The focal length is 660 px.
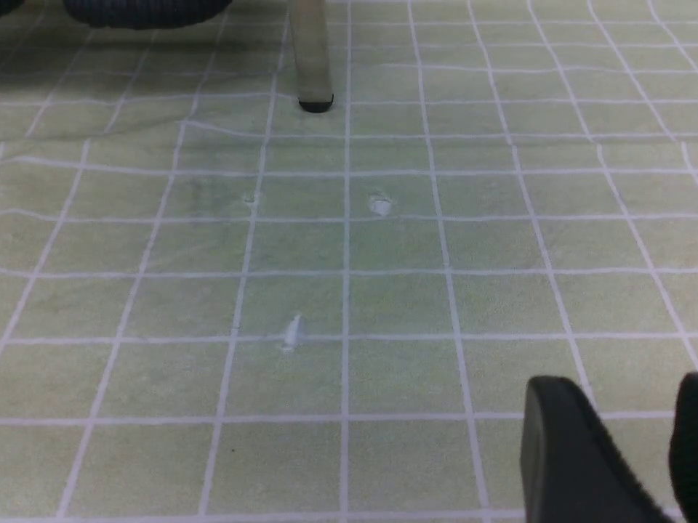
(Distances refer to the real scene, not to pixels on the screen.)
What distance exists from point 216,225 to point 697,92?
34.9 centimetres

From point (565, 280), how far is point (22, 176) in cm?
33.8

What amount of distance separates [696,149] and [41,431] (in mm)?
402

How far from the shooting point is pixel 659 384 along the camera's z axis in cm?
28.6

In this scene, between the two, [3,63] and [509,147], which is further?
[3,63]

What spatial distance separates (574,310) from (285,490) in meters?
0.162

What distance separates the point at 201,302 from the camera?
0.338 m

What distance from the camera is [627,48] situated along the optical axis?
0.518 m

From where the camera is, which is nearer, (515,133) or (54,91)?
(515,133)

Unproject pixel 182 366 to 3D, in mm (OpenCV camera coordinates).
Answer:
(-77, 49, 308)

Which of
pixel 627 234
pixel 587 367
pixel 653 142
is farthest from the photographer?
pixel 653 142

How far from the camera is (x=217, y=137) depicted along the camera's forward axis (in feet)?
1.483

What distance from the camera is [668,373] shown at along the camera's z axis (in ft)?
0.950

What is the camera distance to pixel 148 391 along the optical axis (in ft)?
0.979

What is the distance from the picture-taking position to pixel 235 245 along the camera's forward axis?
36.9 cm

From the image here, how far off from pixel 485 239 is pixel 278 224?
11.8 cm

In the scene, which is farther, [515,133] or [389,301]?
[515,133]

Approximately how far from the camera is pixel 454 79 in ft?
1.628

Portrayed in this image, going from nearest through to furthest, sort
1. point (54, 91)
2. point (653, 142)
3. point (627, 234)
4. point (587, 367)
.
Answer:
point (587, 367) < point (627, 234) < point (653, 142) < point (54, 91)

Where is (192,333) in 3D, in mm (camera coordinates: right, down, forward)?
(-76, 35, 323)

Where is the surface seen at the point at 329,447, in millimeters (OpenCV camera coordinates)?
(-8, 77, 272)

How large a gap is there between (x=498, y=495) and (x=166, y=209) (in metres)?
0.251

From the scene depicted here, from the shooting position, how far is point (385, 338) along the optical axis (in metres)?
0.313
